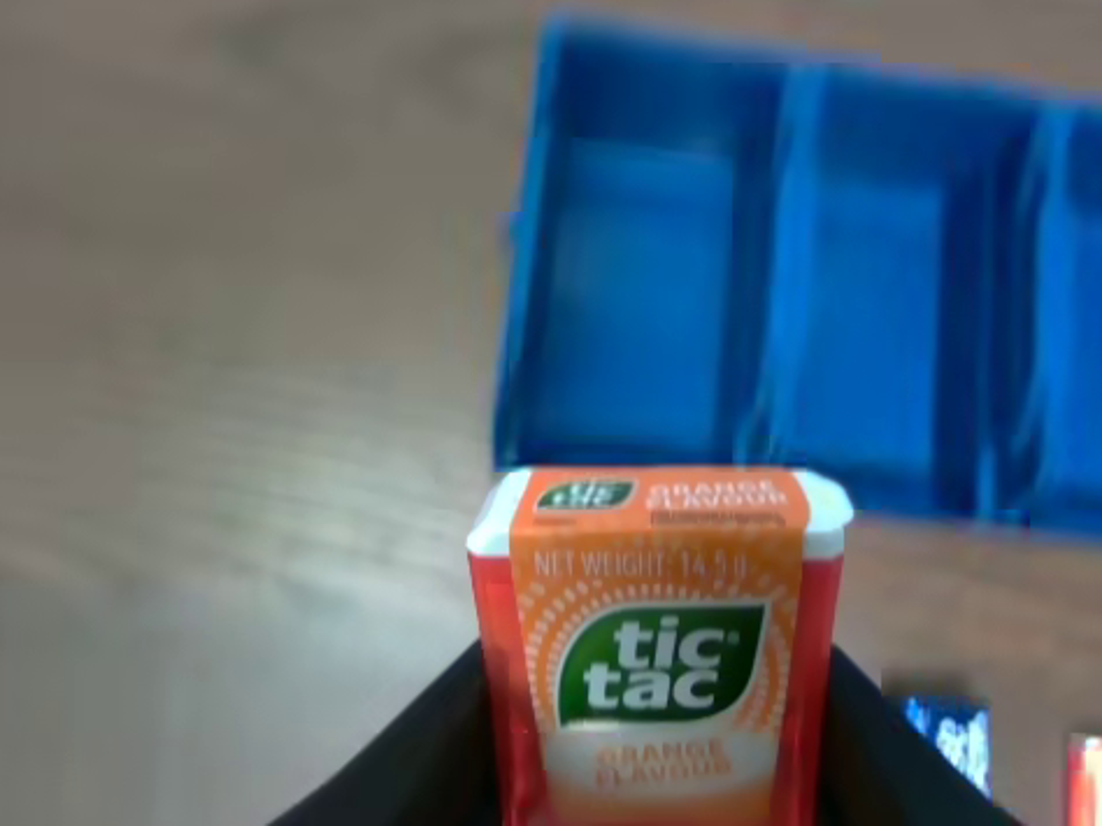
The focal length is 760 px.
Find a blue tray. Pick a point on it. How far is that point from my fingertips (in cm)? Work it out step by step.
Where the fingertips would meet: pixel (643, 688), depth ≈ 9.6 cm
Blue tray: pixel (889, 482), depth ≈ 32.8 cm
Forward = object depth − fingertip depth = 32.8 − 9.6 = 23.2 cm
Right of the fingertips ≈ 10.8 cm
Down from the fingertips ≈ -0.4 cm
Distance = √(forward² + right² + down²) = √(23.2² + 10.8² + (-0.4)²) = 25.6 cm
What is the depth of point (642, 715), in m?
0.072
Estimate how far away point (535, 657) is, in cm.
7.1
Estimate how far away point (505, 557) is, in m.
0.067
